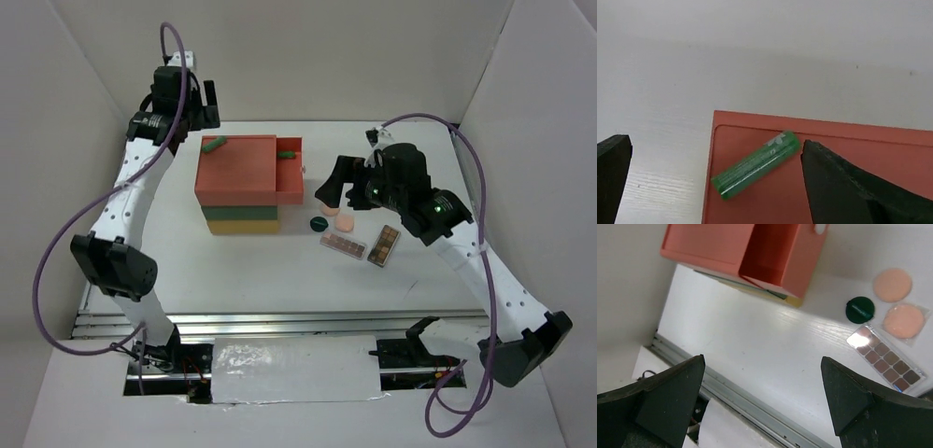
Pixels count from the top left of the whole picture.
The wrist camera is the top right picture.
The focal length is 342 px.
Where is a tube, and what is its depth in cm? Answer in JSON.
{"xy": [756, 165], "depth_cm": 24.0}
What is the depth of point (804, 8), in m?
0.520
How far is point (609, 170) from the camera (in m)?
0.125
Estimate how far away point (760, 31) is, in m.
0.510
